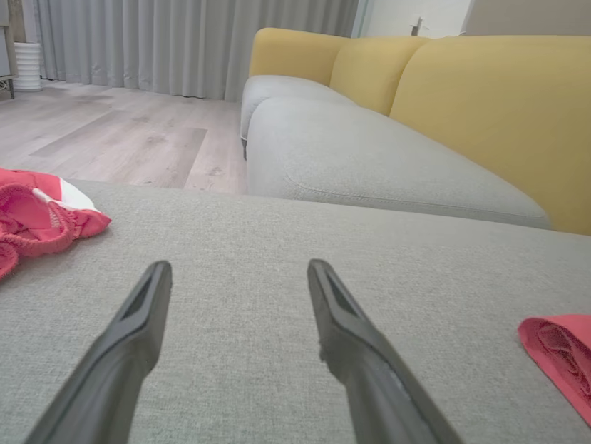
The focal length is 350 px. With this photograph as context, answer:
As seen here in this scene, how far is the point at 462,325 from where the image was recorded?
0.272 m

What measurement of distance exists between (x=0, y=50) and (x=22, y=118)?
25.49 inches

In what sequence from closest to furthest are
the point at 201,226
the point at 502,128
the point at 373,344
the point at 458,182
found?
the point at 373,344, the point at 201,226, the point at 458,182, the point at 502,128

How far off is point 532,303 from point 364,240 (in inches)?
5.77

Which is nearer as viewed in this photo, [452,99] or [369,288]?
[369,288]

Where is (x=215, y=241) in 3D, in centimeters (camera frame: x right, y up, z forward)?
(-7.3, -1.8, 31.4)

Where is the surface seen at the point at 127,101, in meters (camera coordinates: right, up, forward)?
(-1.387, 1.015, 2.776)

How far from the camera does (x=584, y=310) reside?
0.324 metres

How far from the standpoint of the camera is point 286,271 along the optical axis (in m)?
0.291

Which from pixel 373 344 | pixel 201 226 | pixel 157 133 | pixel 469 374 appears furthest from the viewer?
pixel 157 133

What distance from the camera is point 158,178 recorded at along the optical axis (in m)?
1.409

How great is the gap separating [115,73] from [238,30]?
4.156 feet

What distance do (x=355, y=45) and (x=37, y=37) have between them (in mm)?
2874

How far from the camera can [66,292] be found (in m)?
0.220

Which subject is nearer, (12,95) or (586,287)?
(586,287)

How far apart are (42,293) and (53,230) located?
0.201ft

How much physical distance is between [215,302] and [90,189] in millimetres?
269

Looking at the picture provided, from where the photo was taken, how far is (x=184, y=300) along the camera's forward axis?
23.6 cm

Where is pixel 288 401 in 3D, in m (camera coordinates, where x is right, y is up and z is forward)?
(-0.004, -0.099, 0.188)

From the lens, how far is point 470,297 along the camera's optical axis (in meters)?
0.307

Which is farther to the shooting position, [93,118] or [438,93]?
[93,118]

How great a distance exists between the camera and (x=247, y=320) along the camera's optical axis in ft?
0.762

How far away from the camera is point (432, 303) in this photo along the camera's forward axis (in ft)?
0.948
